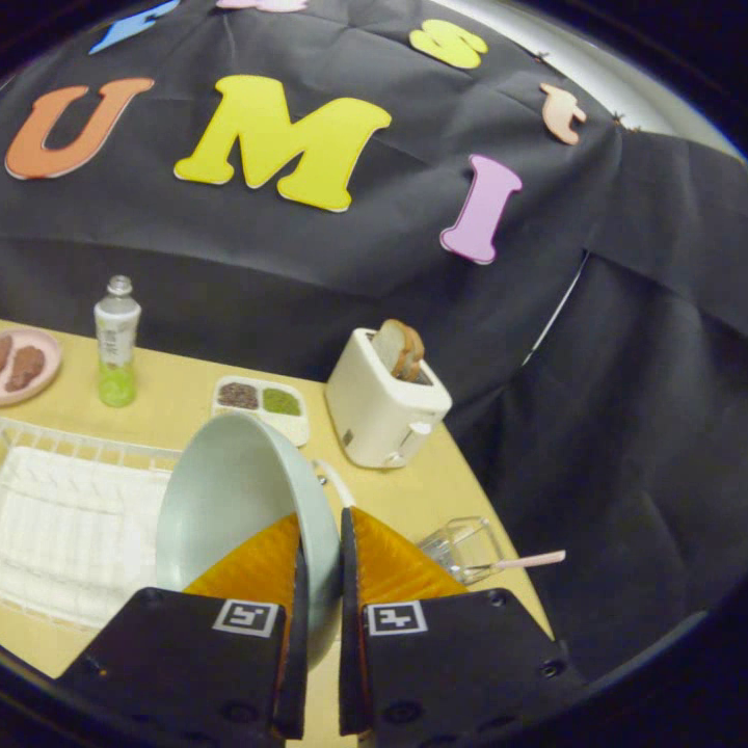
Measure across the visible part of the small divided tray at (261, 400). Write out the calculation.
Actual size: about 18.1 cm
Opposite edges: (215, 386), (308, 421)
Size in pixels = sqrt((308 - 215)^2 + (421 - 386)^2) = 99 px
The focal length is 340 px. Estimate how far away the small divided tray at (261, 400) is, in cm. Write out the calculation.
Depth = focal length * actual size / size in pixels = 340 * 18.1 / 99 = 62.2 cm
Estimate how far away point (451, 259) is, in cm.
70.2
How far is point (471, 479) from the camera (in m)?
0.583
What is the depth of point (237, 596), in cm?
7.6
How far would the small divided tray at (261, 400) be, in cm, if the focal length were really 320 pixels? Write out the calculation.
Depth = focal length * actual size / size in pixels = 320 * 18.1 / 99 = 58.5 cm
